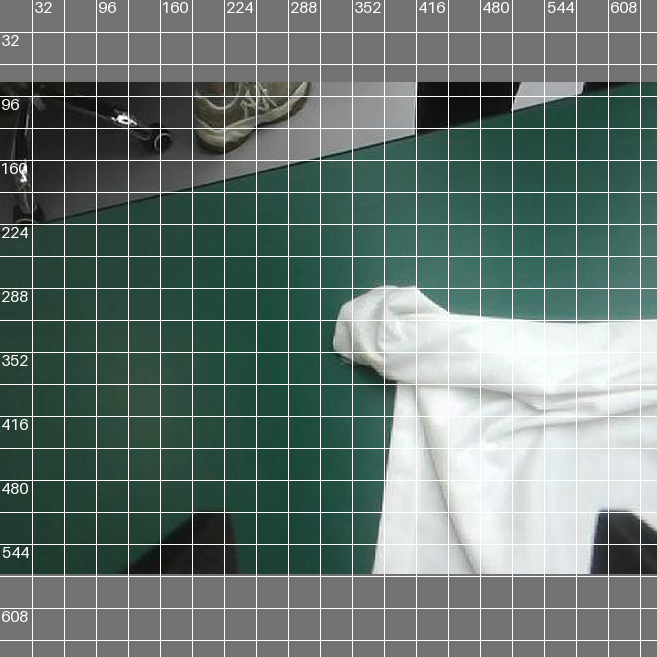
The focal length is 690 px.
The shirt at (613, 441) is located 12.1 in from the end effector's fingertips.
